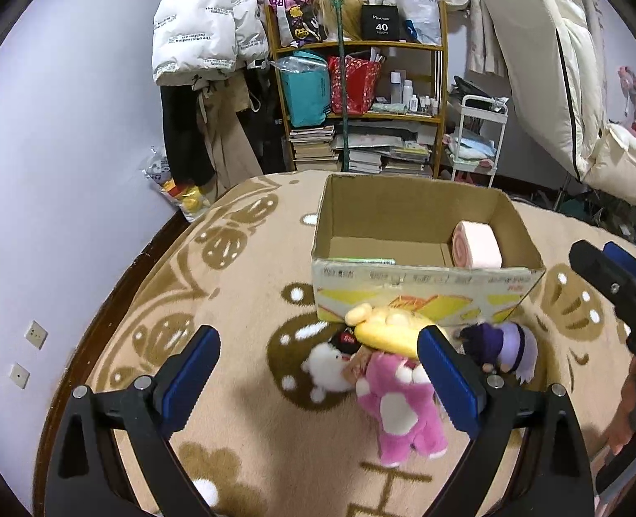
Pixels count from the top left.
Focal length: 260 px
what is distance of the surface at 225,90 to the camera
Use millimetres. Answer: 852 millimetres
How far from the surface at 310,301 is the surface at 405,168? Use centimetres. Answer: 100.6 centimetres
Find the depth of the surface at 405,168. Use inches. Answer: 43.3 inches
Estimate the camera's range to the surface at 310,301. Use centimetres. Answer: 31.9 centimetres
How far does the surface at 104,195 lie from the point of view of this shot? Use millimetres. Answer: 758 millimetres
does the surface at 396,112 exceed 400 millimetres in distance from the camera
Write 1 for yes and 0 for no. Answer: 1
